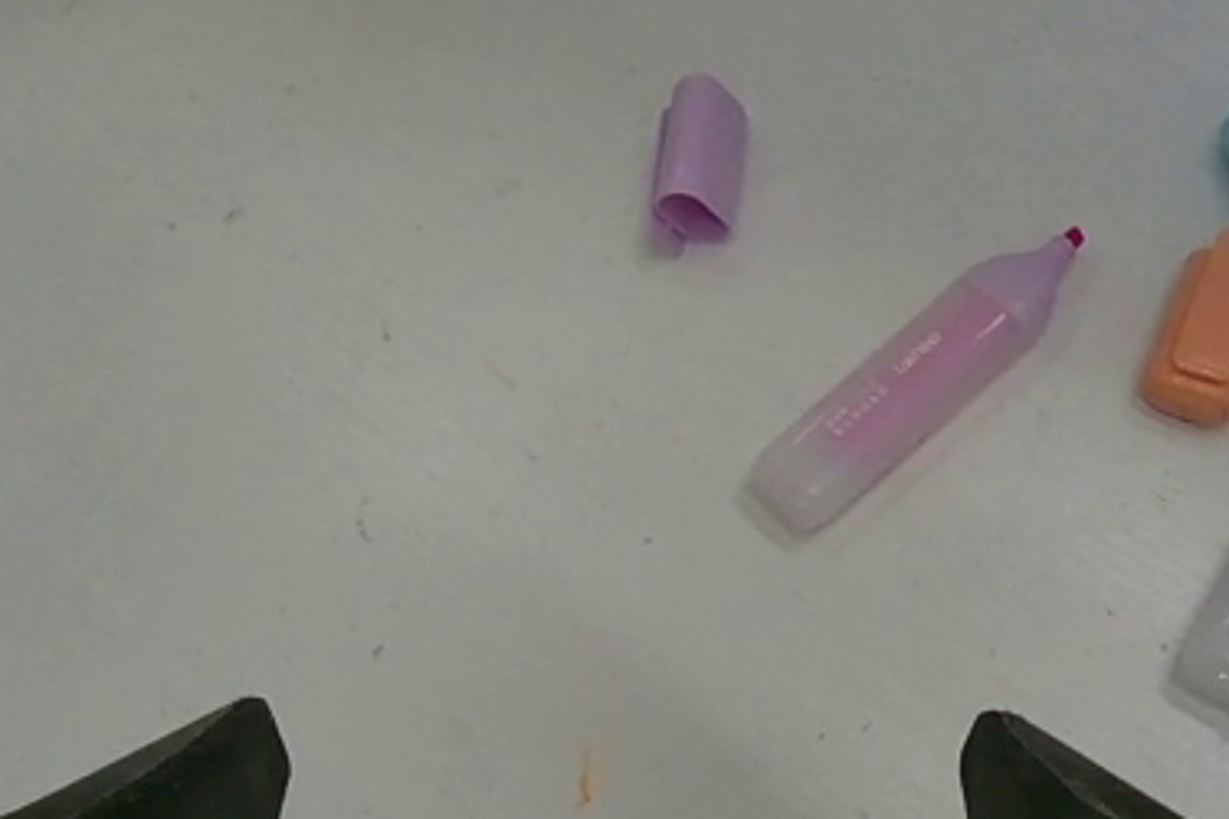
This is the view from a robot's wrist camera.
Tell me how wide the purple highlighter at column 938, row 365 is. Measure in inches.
0.9in
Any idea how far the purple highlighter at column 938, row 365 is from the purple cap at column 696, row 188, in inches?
3.1in
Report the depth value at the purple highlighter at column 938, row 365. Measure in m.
0.306m
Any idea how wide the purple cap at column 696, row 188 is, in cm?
2.2cm
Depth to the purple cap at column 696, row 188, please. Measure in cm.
32.6cm
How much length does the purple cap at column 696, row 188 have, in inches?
1.7in
